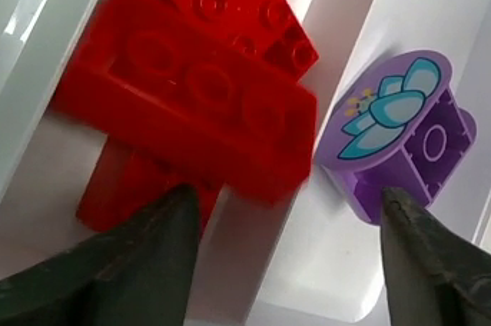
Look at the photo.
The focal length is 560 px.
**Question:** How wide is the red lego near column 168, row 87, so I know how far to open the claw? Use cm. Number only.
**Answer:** 3.7

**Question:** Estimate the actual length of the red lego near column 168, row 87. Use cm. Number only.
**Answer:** 7.1

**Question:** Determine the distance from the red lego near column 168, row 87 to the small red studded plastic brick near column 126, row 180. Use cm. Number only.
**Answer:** 3.0

